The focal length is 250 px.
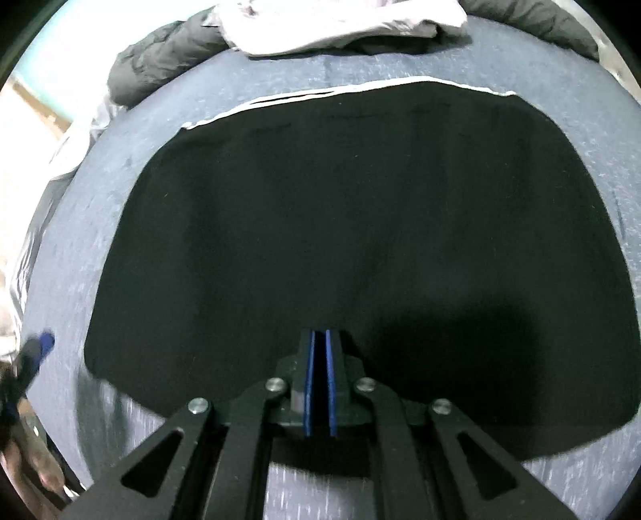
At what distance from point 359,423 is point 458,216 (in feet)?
0.400

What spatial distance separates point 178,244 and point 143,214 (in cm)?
8.3

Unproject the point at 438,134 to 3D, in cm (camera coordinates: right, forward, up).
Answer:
(9.0, 14.9, 10.8)

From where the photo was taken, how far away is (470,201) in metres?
0.126

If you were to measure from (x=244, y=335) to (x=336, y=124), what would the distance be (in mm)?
177

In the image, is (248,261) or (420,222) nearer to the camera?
(420,222)

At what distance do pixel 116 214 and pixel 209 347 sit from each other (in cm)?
27.6

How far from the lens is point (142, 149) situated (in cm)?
31.6

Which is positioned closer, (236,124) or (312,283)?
(312,283)

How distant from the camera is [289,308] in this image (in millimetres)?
136

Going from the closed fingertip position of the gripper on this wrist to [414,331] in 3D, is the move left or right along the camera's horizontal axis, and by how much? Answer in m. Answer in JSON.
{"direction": "right", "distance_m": 0.046}

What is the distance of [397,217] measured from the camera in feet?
0.448

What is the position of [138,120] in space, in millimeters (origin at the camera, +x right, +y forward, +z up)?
(-502, 436, 430)

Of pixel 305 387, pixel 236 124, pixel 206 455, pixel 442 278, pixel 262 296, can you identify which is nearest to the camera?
pixel 206 455

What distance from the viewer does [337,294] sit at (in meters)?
0.131

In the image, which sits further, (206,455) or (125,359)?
(125,359)

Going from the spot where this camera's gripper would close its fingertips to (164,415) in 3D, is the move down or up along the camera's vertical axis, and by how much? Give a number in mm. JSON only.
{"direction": "down", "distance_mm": 67}

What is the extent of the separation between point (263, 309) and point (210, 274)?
5.0 centimetres

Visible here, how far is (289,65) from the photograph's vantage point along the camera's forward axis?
281mm

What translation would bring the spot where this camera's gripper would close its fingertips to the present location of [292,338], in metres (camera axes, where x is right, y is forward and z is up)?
(-0.016, 0.000, 0.003)

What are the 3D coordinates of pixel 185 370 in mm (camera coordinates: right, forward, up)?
(-90, 139, -63)

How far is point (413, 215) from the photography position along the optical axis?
5.29 inches

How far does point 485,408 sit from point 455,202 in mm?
118

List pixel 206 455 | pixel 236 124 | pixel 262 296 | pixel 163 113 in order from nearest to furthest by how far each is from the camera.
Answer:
pixel 206 455, pixel 262 296, pixel 236 124, pixel 163 113

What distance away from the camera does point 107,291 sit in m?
0.187

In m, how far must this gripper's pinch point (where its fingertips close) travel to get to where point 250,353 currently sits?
0.041

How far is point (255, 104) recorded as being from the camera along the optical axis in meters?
0.224
